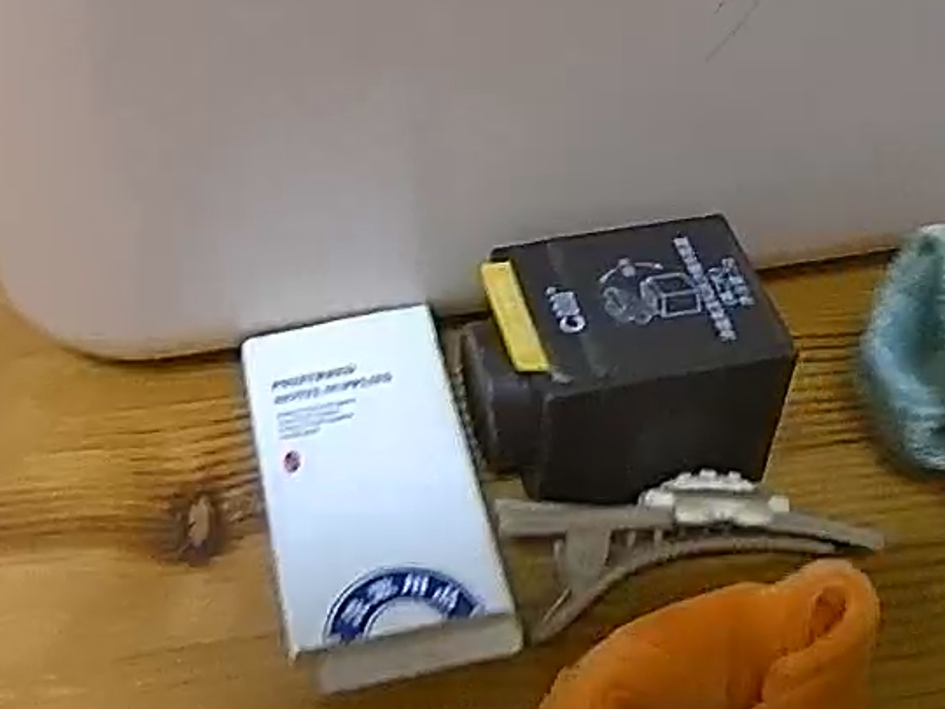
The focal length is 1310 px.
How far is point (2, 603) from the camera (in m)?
0.18
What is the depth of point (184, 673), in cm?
18.0
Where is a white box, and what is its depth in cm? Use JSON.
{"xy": [373, 508], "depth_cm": 18.4}
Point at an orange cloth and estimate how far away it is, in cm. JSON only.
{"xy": [742, 681], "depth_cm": 15.3}
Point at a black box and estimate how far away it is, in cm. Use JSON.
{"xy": [636, 358], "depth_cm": 18.5}
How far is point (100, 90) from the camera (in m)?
0.16
